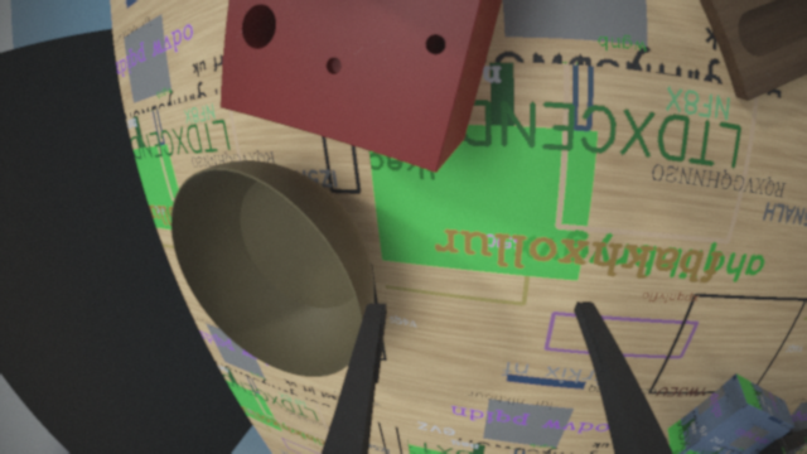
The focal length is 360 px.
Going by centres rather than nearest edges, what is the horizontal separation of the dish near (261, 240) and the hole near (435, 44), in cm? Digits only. 15
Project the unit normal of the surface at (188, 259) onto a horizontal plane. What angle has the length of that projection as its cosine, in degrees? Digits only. 6
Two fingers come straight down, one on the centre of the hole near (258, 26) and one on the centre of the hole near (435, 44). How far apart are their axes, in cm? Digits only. 7
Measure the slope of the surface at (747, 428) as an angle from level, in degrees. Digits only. 0
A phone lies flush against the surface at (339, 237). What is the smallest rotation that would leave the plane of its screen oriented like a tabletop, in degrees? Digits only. 83
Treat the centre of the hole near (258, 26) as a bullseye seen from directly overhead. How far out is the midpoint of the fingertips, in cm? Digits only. 13
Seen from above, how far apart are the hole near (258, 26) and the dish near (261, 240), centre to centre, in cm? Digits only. 13
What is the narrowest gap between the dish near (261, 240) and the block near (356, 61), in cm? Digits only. 3
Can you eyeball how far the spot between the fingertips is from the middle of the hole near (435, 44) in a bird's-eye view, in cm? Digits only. 8
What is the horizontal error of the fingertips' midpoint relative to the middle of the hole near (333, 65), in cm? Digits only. 9
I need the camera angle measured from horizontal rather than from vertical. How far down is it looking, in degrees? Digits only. 57
